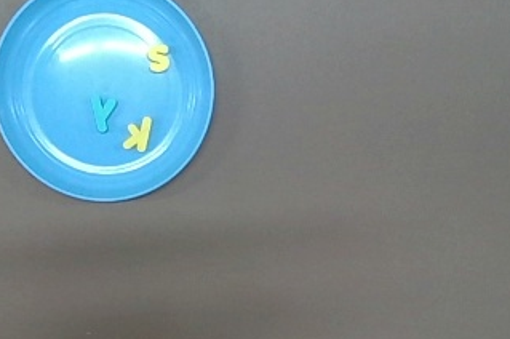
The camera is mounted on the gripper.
Poking the blue plate at <103, 80> so it moves toward the image's vertical centre line: right or left side?
(a) left (b) right
Answer:
a
If something struck the yellow letter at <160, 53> on its right as seen in the photo, would the yellow letter move toward the middle or the edge of the frame?
(a) the middle (b) the edge
Answer:
b
